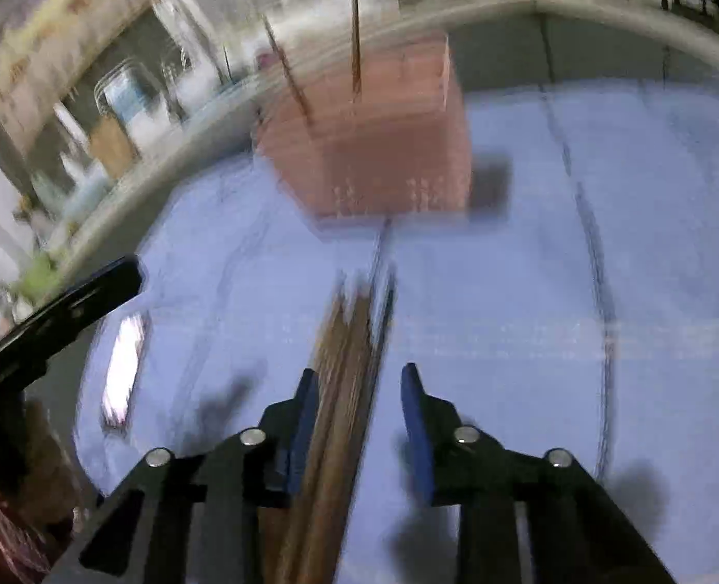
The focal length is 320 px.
What's the distance between the pink perforated basket near (383, 153) and the spot at pixel (167, 273)? Round it.
Answer: 14 in.
i need the depth for the pink perforated basket near (383, 153)
Round it.
Answer: 8 in.
camera-to-spot at pixel (326, 27) minus camera-to-spot at pixel (167, 273)? Round it.
Answer: 8 in.
What's the z-distance of the spot at pixel (205, 359) from the camera? Round it.
Answer: 10 in.
Nearer to camera: the spot at pixel (243, 217), or the spot at pixel (180, 381)?
Answer: The spot at pixel (180, 381).
